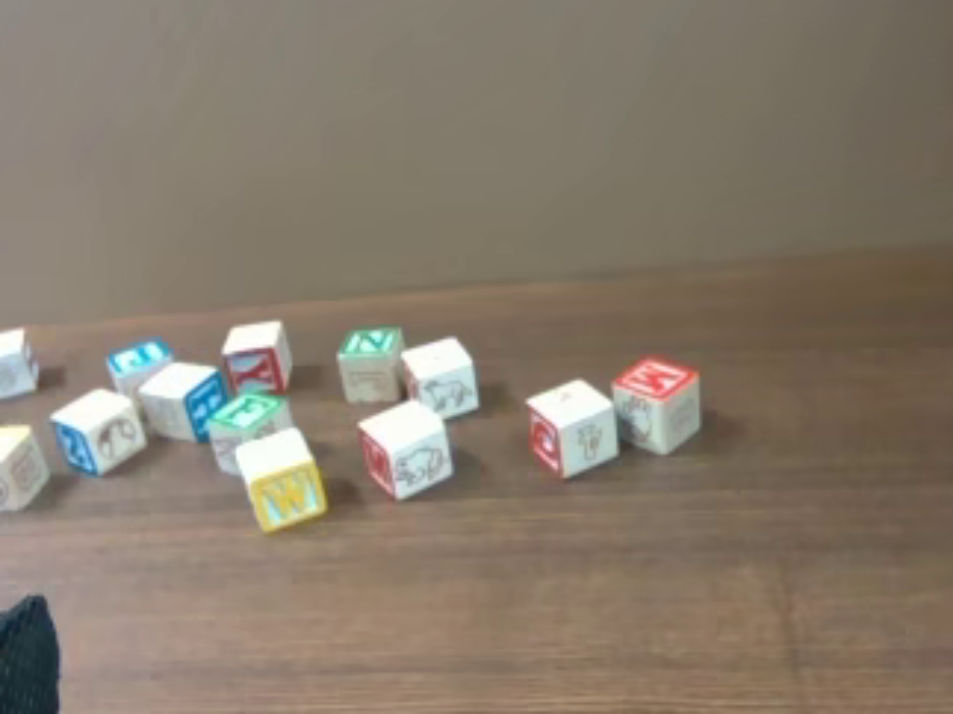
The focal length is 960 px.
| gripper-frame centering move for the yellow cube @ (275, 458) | left by 10.9 cm / down by 16.3 cm |
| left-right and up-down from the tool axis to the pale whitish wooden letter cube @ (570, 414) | right by 2.1 cm / down by 14.9 cm |
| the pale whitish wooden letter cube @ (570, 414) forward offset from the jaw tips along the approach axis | 29.9 cm |
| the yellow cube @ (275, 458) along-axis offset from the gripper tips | 28.4 cm |
